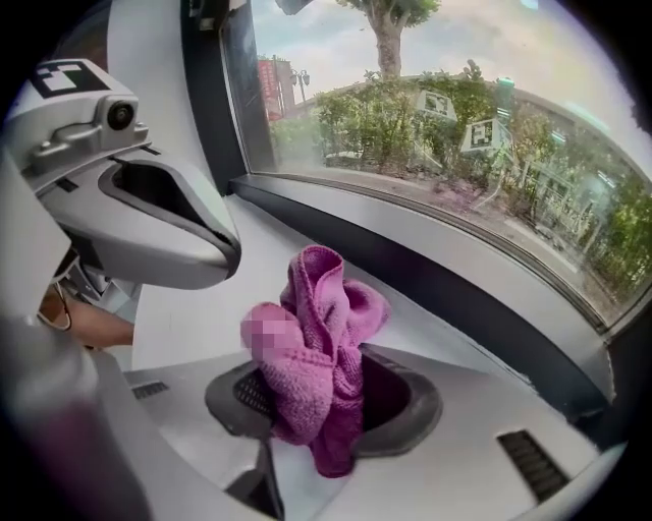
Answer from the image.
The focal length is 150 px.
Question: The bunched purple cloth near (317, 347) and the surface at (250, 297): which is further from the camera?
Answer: the surface at (250, 297)

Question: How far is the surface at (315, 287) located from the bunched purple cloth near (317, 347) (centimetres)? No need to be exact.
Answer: 3 cm

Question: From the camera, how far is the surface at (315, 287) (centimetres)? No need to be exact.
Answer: 9 cm

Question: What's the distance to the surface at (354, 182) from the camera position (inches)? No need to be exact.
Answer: 9 in

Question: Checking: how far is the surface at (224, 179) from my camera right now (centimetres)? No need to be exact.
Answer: 44 cm

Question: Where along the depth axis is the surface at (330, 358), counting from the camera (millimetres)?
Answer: 65 mm

